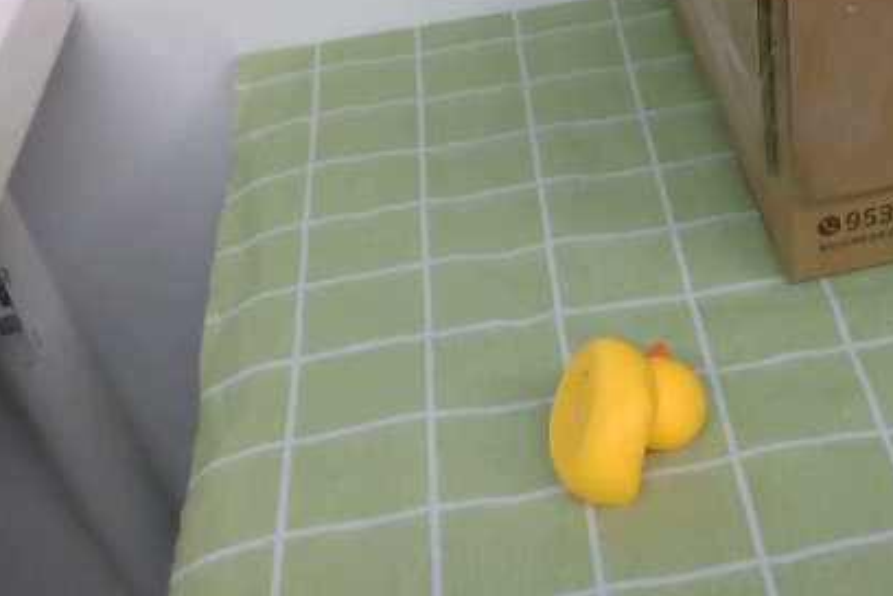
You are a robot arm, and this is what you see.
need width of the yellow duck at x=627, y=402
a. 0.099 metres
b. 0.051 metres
b. 0.051 metres
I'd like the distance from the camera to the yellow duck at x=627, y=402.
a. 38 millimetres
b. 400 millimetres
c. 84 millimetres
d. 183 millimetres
b. 400 millimetres
